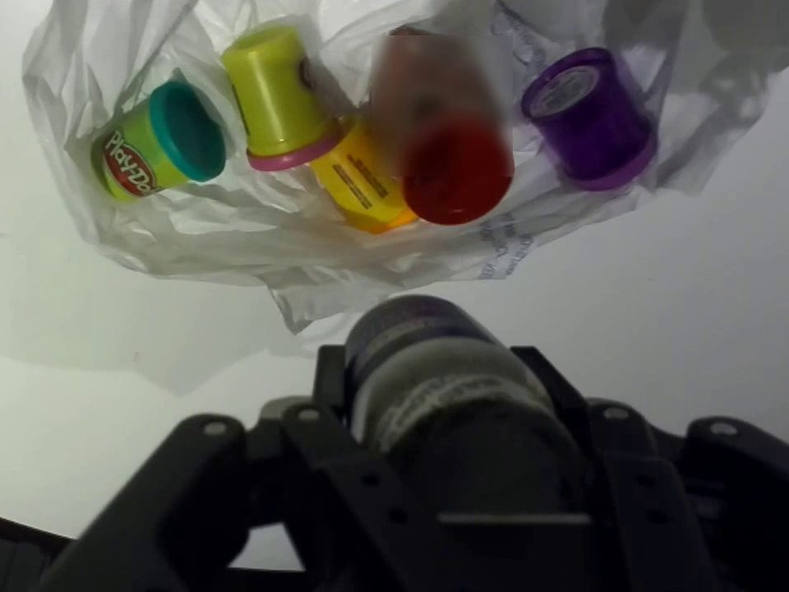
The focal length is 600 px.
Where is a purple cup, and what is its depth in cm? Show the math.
Pixel: (592, 120)
Endpoints: (554, 62), (619, 170)
Apparent span = √((619 − 554)² + (170 − 62)²) = 126 px
Actual span ≈ 6.3 cm
Distance = focal length × actual span / apparent span = 600 × 6.3 / 126 = 30.0 cm
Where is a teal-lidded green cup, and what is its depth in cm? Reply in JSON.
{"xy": [153, 144], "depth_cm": 28.6}
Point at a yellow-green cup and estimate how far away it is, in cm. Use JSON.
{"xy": [277, 99], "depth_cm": 27.4}
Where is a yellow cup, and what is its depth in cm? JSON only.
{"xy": [360, 178], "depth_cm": 30.6}
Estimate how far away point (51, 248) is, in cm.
38.9
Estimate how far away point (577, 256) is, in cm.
41.4
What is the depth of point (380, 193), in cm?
31.0
